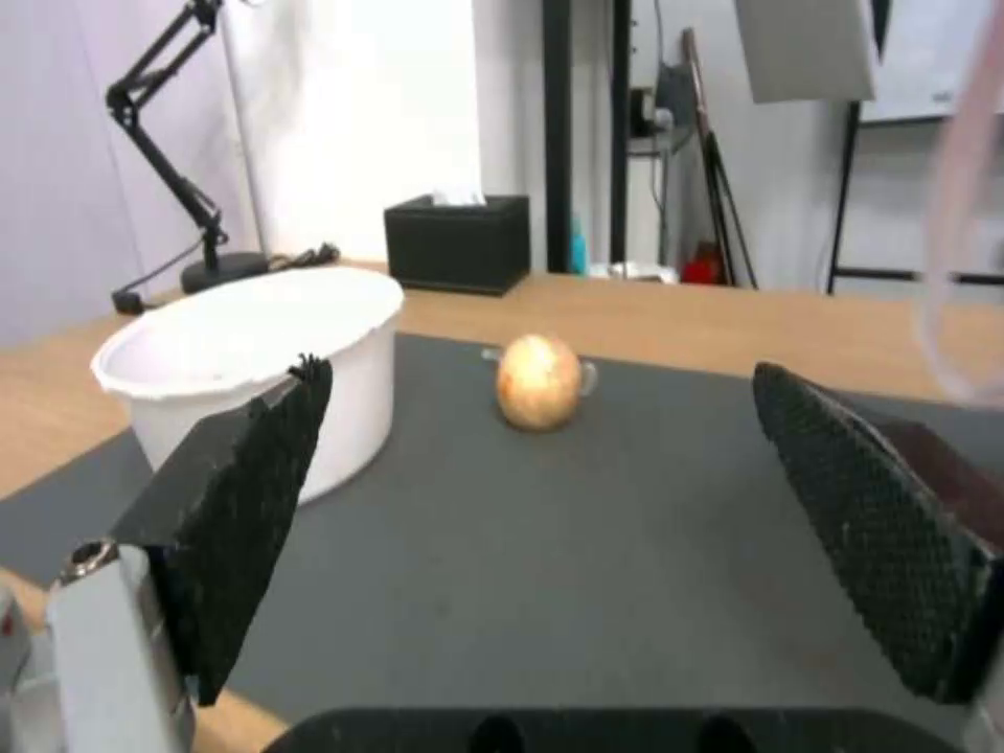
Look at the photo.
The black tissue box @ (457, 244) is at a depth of 75.1 cm.
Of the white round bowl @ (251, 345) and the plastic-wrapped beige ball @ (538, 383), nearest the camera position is the plastic-wrapped beige ball.
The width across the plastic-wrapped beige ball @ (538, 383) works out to 7.7 cm.
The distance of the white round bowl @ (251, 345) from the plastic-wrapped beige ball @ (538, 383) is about 28.9 cm.
